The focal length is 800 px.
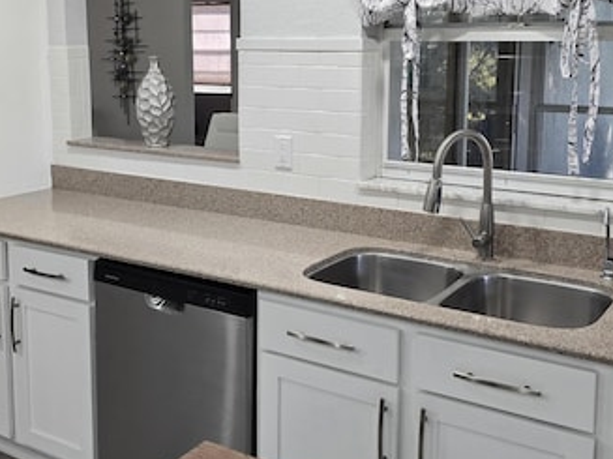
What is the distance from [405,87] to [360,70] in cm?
16

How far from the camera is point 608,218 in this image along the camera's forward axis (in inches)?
88.8

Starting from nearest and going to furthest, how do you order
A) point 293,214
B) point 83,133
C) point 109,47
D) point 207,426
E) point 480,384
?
point 480,384
point 207,426
point 293,214
point 83,133
point 109,47

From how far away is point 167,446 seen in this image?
8.08ft

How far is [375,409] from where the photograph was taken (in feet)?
6.88

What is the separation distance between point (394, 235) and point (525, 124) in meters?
0.56

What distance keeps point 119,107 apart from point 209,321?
12.5 ft

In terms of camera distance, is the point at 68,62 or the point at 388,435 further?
the point at 68,62

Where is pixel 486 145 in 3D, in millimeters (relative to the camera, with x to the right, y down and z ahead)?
(518, -247, 2326)

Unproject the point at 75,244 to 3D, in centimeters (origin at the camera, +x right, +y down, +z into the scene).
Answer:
(-74, 5, 253)

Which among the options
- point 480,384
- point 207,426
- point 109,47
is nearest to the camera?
point 480,384

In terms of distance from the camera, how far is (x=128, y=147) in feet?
10.8

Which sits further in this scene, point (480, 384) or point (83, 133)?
point (83, 133)

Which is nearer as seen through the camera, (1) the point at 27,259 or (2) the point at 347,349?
(2) the point at 347,349

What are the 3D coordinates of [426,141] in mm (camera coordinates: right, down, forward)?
(413, -307, 2770)

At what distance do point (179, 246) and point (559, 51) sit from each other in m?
1.34

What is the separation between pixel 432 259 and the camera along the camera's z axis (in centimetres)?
246

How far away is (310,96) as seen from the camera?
2.75m

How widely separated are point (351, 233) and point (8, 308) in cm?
122

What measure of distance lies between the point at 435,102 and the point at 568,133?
50 centimetres

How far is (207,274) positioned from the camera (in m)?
2.27

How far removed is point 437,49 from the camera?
2663 millimetres

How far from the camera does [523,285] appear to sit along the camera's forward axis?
2317mm
